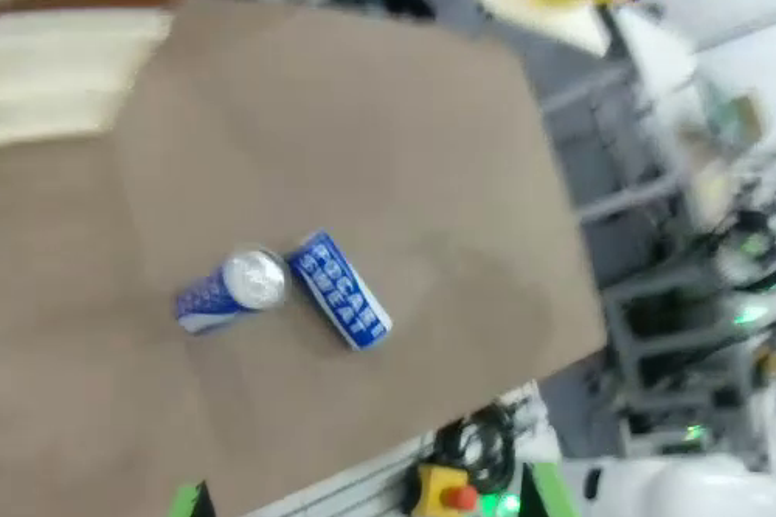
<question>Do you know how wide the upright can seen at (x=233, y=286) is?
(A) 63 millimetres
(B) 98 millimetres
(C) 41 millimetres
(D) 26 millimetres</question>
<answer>C</answer>
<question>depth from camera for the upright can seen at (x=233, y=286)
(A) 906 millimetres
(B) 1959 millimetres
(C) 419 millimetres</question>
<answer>C</answer>
